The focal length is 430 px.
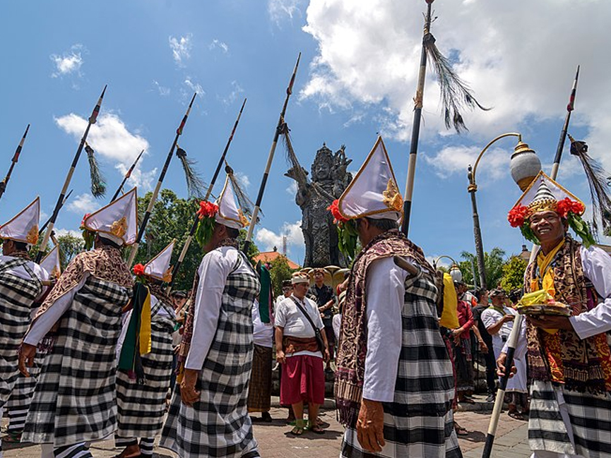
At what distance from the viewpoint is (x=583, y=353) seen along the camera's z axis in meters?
2.73

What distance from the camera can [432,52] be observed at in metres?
3.83

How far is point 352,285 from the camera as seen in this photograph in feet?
8.26

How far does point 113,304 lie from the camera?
4.03 metres

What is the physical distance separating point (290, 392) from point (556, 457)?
3.87m

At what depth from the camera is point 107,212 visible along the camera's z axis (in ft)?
15.2

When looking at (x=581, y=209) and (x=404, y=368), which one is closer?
(x=404, y=368)

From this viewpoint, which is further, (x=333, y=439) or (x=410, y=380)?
(x=333, y=439)

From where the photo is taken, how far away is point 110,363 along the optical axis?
4.00 metres

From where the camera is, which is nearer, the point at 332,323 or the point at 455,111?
the point at 455,111

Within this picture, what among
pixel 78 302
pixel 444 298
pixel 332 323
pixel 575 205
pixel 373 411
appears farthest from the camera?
pixel 332 323

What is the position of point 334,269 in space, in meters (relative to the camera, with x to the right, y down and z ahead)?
(0.76, 1.09, 11.28)

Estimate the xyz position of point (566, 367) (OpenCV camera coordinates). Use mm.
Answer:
(1711, 908, 2800)

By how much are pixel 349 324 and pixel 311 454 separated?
317cm

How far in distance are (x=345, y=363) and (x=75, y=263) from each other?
2867mm

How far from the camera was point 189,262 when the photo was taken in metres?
32.0

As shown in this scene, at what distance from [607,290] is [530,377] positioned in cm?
82

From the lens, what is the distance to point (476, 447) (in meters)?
5.22

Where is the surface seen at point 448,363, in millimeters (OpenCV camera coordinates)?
(797, 751, 2369)

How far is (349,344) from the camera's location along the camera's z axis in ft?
7.89

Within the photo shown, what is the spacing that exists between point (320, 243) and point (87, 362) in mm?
14755

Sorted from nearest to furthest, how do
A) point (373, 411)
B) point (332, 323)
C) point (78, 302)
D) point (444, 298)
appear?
point (373, 411)
point (444, 298)
point (78, 302)
point (332, 323)

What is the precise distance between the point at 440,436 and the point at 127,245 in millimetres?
3918
